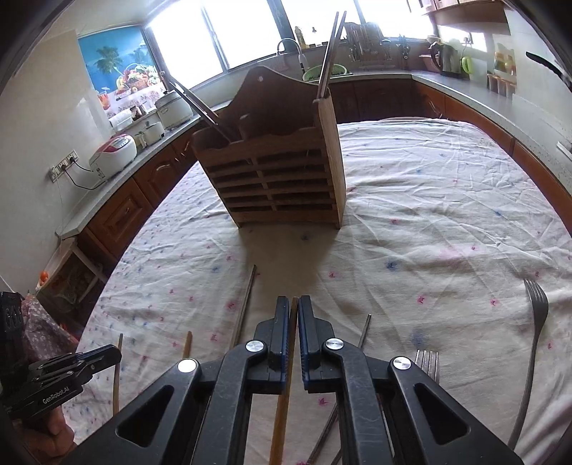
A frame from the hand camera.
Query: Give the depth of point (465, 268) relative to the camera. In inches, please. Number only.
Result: 6.3
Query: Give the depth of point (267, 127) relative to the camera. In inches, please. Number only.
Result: 7.8
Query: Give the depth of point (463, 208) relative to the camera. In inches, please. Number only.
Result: 8.1
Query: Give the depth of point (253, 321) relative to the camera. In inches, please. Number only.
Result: 7.6
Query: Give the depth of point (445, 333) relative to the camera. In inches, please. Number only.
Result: 5.2
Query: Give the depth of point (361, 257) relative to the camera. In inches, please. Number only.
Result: 8.2
